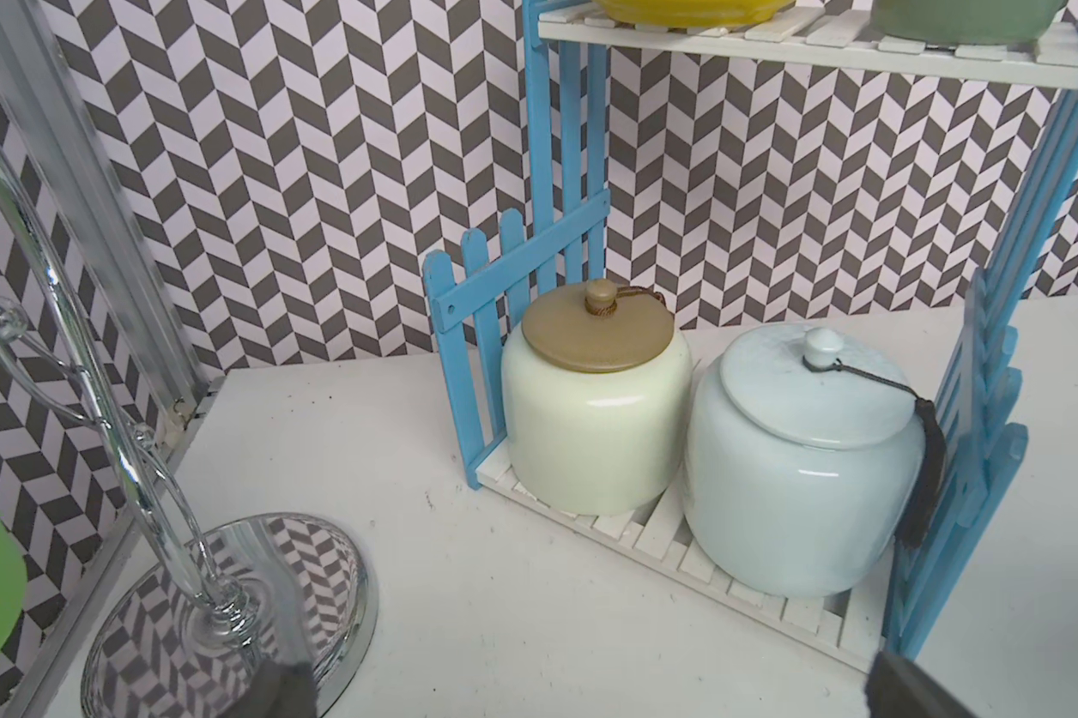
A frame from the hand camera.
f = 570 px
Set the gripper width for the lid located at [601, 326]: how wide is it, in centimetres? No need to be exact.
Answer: Roughly 6 cm
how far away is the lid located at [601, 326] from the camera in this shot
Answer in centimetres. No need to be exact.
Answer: Roughly 38 cm
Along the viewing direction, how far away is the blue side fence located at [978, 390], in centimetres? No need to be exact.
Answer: Roughly 27 cm
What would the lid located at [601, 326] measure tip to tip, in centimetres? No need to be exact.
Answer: Roughly 10 cm
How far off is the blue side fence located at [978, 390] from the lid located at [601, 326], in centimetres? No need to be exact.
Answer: Roughly 20 cm
